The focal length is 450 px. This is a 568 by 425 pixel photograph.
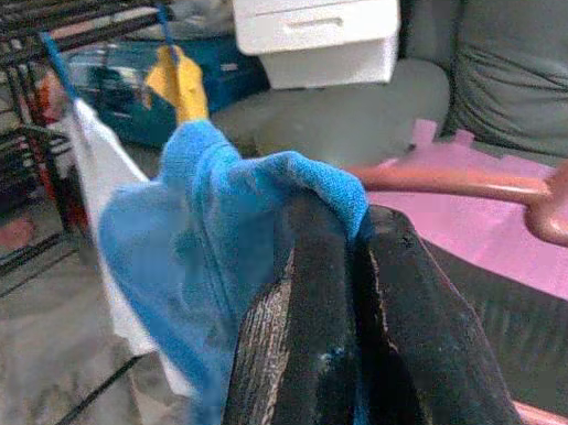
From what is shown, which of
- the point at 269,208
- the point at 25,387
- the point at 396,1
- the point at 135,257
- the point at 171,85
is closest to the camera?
the point at 269,208

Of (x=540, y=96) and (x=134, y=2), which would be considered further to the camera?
(x=540, y=96)

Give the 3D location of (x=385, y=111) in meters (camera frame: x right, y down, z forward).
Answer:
(0.238, -0.237, 1.017)

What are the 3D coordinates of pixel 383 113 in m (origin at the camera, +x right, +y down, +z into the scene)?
(0.231, -0.230, 1.011)

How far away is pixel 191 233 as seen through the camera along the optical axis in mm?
134

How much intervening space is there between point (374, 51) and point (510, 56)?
335 millimetres

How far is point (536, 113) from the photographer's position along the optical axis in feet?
3.29

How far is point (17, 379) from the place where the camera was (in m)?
1.24

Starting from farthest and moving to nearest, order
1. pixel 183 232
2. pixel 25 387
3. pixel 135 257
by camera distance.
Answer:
pixel 25 387
pixel 135 257
pixel 183 232

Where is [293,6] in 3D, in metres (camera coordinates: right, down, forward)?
(0.022, -0.477, 0.998)

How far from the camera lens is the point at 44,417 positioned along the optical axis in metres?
1.12

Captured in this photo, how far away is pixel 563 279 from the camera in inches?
25.75

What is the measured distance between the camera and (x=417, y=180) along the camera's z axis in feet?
0.55

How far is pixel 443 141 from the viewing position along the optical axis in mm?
1052

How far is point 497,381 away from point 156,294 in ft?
0.43

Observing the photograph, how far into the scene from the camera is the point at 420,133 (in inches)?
41.50

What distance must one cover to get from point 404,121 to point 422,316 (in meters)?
1.04

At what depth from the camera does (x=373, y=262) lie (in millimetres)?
69

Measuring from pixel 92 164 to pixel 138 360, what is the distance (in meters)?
0.74

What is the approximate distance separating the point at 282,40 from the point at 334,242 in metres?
1.03

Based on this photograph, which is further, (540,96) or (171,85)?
(540,96)

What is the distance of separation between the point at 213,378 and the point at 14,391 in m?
1.32
